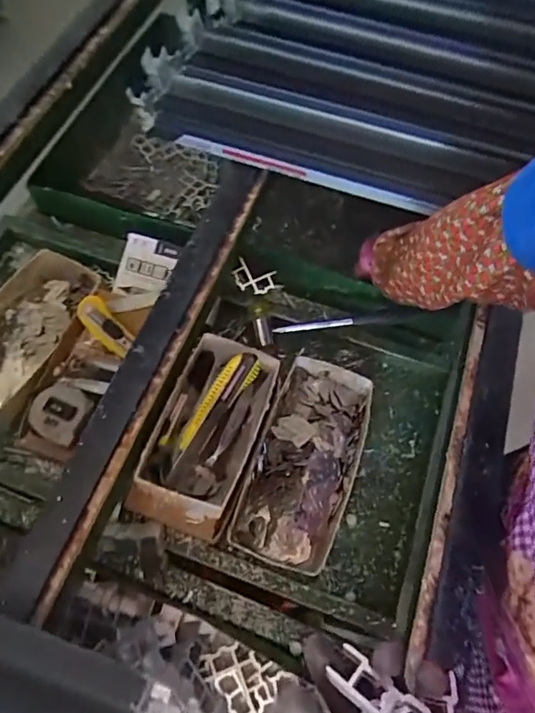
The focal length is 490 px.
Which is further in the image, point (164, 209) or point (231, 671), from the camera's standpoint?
point (164, 209)

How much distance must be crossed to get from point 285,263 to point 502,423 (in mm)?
375

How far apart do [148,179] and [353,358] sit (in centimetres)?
49.0

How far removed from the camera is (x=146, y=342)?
49.5cm

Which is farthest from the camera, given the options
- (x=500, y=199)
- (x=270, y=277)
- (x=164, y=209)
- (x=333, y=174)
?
(x=164, y=209)

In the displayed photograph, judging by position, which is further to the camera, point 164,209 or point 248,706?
point 164,209

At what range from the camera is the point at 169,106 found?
583 mm

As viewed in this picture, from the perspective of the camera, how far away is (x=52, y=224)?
0.757 m

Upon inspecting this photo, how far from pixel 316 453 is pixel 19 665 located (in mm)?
363

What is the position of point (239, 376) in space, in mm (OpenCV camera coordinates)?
(-30, 21, 522)

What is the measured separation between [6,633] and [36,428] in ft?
0.783

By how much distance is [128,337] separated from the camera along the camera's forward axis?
0.605m

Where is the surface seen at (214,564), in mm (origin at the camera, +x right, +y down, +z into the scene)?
(-59, 228, 537)

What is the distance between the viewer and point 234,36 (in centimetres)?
62.1

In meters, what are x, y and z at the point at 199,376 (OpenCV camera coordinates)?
(-0.087, 0.026, 0.617)

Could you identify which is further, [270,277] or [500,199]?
[270,277]

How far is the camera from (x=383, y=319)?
64.3 cm

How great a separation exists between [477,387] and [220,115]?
424 mm

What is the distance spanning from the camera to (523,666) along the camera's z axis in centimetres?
38.9

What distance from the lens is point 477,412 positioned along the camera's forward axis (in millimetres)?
463

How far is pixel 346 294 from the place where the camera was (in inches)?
26.79

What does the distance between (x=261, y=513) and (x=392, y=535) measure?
0.522ft

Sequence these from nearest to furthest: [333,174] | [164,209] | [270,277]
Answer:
[333,174] → [270,277] → [164,209]
